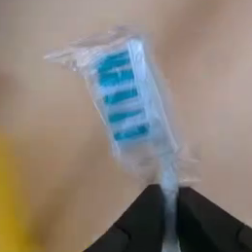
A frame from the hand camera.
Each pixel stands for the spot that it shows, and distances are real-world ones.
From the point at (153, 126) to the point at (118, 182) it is 0.095 meters.
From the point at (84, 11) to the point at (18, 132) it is 0.090 meters.
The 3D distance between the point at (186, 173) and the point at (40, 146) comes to 0.096 meters.
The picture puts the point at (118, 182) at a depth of 0.200 meters.
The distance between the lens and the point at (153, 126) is 0.113 meters.
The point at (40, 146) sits 0.210 meters from the camera.
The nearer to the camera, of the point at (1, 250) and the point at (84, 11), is the point at (1, 250).
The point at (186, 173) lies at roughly 0.194 meters from the camera.
